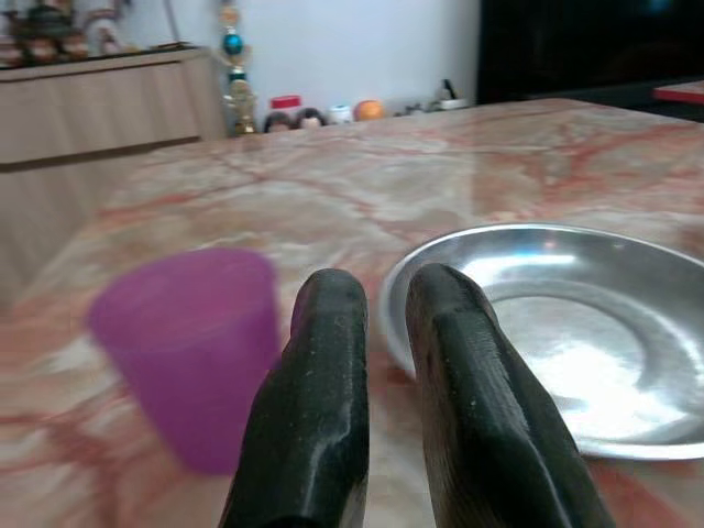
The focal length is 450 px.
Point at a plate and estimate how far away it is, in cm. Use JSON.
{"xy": [600, 308], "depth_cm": 27.0}
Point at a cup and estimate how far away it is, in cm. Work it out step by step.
Position in the image: (189, 384)
Opposite edges: (138, 400), (276, 308)
Size in pixels = sqrt((276 - 138)**2 + (400 - 308)**2) = 166 px
Real size ~ 6.1 cm
Distance = focal length * real size / size in pixels = 450 * 6.1 / 166 = 16.5 cm
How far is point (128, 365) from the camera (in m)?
0.153
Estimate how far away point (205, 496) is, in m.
0.189
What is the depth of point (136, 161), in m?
0.957
